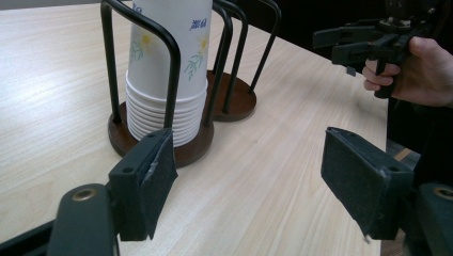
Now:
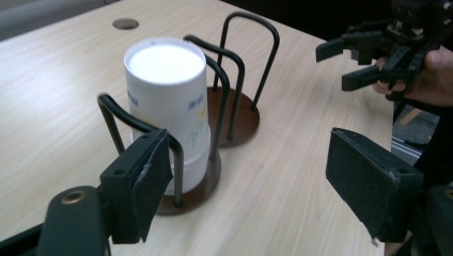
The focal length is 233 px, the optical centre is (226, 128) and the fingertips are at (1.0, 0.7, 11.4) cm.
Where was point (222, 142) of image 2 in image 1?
[217, 113]
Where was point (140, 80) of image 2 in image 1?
out of view
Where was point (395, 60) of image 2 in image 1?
[383, 40]
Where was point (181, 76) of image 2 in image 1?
out of view
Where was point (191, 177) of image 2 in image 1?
[182, 128]
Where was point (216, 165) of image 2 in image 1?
[208, 132]
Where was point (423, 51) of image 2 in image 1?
[408, 34]
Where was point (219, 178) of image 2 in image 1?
[210, 143]
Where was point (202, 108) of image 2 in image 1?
[204, 36]
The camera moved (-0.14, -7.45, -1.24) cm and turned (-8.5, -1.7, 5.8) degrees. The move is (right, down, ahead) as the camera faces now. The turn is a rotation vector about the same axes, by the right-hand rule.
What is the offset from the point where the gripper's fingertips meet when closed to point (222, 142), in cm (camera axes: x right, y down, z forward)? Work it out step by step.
In image 1: (217, 113)
Lens distortion: small
With the camera's turn undone = (217, 113) rotated by (8.5, 1.7, -5.8) degrees = (221, 78)
Parallax in y = 78 - 142 = -64 px
Pixels from centre = 78 - 128 = -50 px
Depth = (focal length * move down - pixels from centre * move ahead) / parallax = (233 * (-7.45) - (-50) * (-1.24)) / (-64) = (-1735.85 - 62) / (-64) = -1797.85 / (-64) = 28.1 cm
Right of the camera = (x - centre x) * depth / focal length = (222 - 226) * 28.1 / 233 = -0.5 cm
Down from the camera = (y - centre y) * depth / focal length = (142 - 128) * 28.1 / 233 = 1.7 cm
From the fingertips = (right, down, depth) - fingertips = (-0.5, 1.7, 28.1) - (1.0, 0.7, 11.4) = (-1.5, 1.0, 16.7) cm
Between the fingers? no
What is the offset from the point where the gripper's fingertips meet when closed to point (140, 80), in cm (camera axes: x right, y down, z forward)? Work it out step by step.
In image 1: out of view, so can't triangulate
Depth by eye: about 14.1 cm
Right of the camera = (x - centre x) * depth / focal length = (140 - 226) * 14.1 / 233 = -5.2 cm
Down from the camera = (y - centre y) * depth / focal length = (80 - 128) * 14.1 / 233 = -2.9 cm
From the fingertips = (right, down, depth) - fingertips = (-5.2, -2.9, 14.1) - (1.0, 0.7, 11.4) = (-6.2, -3.6, 2.7) cm
Between the fingers? no
